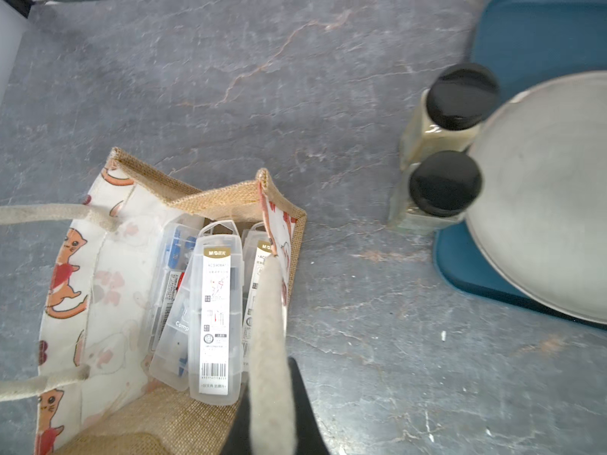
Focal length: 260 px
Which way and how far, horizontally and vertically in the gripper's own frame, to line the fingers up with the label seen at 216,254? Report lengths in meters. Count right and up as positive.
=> -0.051, -0.029
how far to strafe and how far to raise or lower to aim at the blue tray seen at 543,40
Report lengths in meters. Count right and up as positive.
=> +0.272, +0.131
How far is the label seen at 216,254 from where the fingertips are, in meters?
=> 0.134
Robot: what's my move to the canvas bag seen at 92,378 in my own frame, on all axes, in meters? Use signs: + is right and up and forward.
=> -0.140, -0.095, +0.062
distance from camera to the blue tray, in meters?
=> 0.260
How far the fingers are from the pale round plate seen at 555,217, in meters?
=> 0.297
